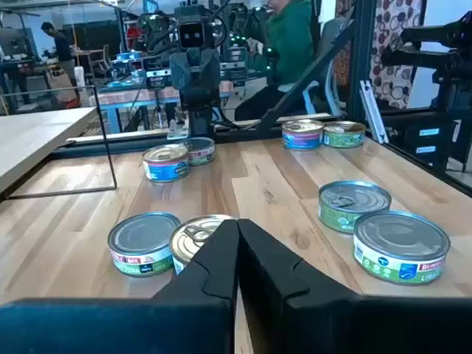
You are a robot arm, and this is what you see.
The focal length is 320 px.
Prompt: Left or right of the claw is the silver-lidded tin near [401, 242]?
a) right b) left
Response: a

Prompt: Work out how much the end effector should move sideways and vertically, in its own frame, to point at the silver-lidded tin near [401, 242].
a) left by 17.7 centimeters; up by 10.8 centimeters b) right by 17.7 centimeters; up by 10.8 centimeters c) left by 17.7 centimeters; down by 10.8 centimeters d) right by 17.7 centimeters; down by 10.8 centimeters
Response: d

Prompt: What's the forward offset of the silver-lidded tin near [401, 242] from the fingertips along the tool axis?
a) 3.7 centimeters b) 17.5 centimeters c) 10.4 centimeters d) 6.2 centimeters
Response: b

